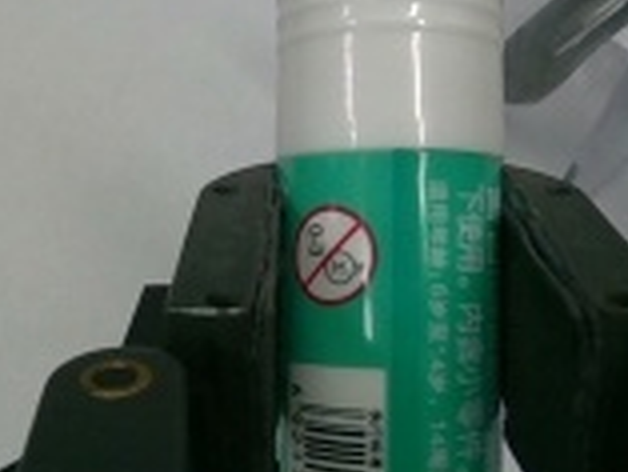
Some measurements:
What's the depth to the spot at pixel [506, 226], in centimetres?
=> 7.9 centimetres
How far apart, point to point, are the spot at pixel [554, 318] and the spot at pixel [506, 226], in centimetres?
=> 1.1 centimetres
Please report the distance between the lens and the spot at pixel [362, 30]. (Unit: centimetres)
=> 7.5 centimetres
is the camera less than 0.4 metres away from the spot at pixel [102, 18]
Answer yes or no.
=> yes
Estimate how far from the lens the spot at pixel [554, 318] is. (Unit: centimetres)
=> 7.0 centimetres
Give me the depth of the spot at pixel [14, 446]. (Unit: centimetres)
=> 18.6 centimetres
